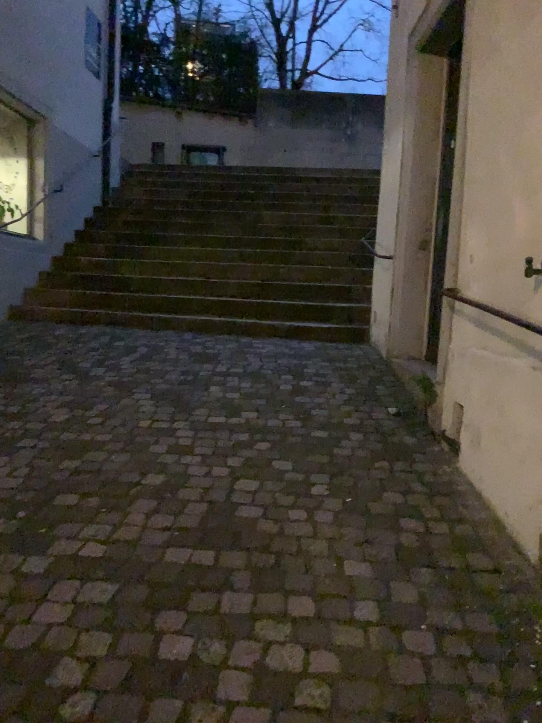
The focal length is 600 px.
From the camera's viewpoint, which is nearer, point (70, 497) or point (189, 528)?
point (189, 528)

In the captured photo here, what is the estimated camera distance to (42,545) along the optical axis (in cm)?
200

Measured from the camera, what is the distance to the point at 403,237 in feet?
13.6

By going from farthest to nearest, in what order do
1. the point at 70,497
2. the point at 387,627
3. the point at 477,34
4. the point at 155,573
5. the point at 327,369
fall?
1. the point at 327,369
2. the point at 477,34
3. the point at 70,497
4. the point at 155,573
5. the point at 387,627

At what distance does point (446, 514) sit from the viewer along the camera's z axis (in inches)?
91.2

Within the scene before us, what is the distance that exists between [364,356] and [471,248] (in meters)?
1.89

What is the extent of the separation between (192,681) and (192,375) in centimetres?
259

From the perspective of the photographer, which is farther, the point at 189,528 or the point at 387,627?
the point at 189,528

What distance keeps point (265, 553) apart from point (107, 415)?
153cm

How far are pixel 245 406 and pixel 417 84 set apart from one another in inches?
94.7

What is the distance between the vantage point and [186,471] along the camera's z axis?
259 cm

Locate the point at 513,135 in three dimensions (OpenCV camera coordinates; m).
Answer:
(0.94, -0.84, 2.31)

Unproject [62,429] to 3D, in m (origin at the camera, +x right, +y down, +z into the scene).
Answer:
(-1.04, 0.38, 3.01)

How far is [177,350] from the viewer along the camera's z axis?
457cm

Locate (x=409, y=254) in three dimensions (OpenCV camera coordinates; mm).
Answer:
(961, -685, 4125)

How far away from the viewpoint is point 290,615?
1.70m

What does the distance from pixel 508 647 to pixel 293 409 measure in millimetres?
1907

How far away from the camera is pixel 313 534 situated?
7.00 feet

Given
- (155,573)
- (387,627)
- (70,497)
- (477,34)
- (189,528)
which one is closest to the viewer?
(387,627)

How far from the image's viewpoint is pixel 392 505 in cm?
237

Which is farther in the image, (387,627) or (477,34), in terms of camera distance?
(477,34)

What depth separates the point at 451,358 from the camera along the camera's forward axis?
291 centimetres

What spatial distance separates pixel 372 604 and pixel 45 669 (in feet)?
2.96
